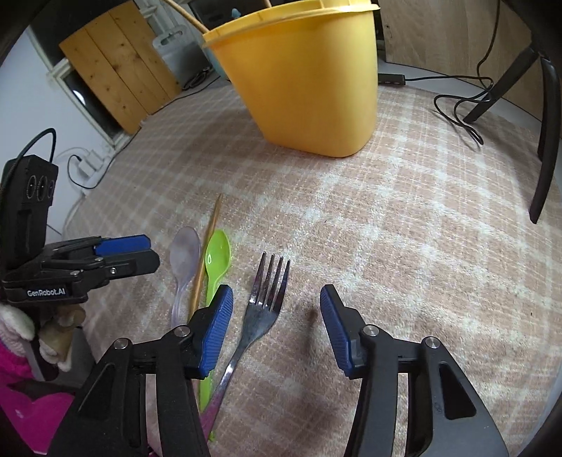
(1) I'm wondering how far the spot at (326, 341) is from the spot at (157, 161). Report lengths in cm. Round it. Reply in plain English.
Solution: The direct distance between the spot at (157, 161) and the spot at (326, 341) works out to 36 cm.
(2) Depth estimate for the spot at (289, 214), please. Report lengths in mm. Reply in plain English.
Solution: The z-distance from the camera to the spot at (289, 214) is 175 mm.
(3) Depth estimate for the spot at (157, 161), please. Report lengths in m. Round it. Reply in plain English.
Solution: The distance between the lens and the spot at (157, 161) is 0.31 m.
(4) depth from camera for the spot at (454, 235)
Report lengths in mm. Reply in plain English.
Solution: The spot at (454, 235) has a depth from the camera of 120 mm.
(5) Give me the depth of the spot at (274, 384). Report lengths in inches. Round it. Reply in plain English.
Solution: The z-distance from the camera to the spot at (274, 384) is 5 in.
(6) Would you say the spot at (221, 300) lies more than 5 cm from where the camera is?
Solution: yes
